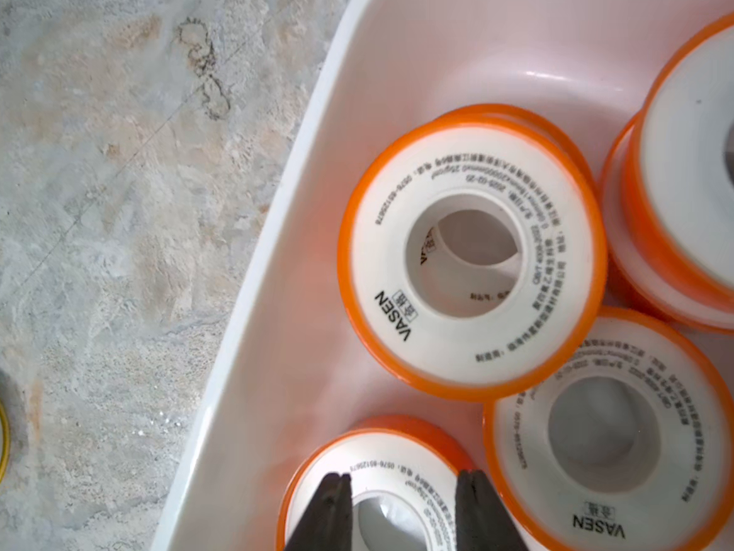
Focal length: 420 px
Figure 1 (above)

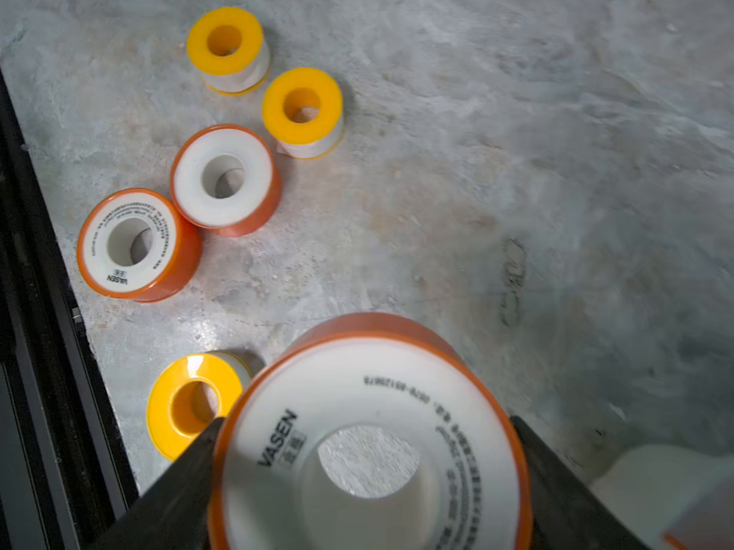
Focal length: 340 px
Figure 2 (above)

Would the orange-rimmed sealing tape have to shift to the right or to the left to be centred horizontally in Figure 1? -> left
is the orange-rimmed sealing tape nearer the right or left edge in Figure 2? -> left
